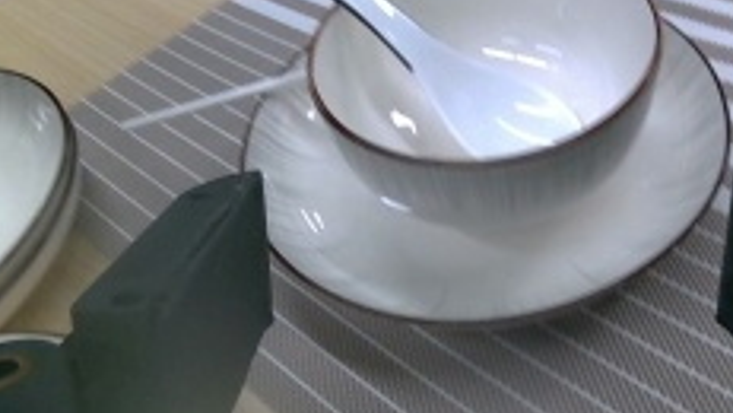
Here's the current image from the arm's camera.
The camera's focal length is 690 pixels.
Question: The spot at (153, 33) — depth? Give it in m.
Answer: It's about 0.405 m away.

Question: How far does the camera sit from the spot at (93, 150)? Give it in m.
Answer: Estimated at 0.346 m.

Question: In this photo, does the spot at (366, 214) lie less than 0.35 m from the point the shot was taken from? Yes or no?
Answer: Yes

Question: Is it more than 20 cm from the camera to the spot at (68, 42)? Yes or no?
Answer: Yes

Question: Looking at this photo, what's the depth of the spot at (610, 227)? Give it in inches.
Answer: Roughly 9.5 in.

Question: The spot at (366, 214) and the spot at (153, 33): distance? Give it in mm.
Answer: It comes to 210 mm.

